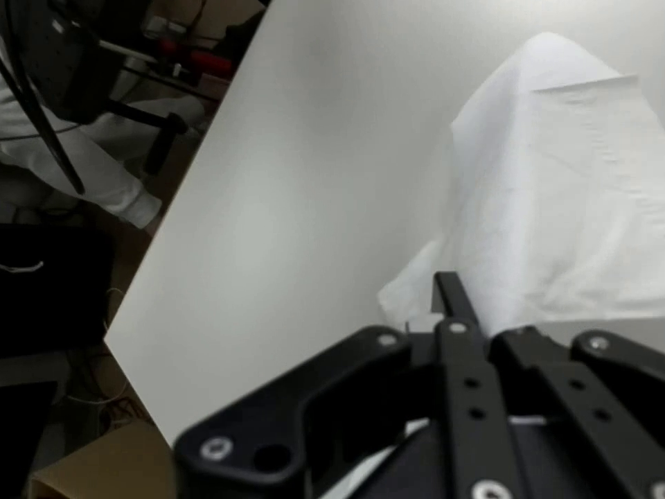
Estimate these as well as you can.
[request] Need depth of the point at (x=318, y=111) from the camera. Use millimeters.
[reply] I'd estimate 433 mm.
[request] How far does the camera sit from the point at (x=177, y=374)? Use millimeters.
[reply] Roughly 538 mm.
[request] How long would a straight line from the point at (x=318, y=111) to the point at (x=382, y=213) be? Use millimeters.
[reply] 109 mm
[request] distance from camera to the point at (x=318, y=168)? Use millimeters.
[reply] Somewhere near 432 mm.
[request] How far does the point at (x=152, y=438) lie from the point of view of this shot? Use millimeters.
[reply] Roughly 1705 mm from the viewpoint.
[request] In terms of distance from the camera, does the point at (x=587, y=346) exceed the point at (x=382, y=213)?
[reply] nope
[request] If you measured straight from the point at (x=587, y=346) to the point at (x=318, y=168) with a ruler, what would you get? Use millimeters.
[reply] Roughly 337 mm in a straight line.
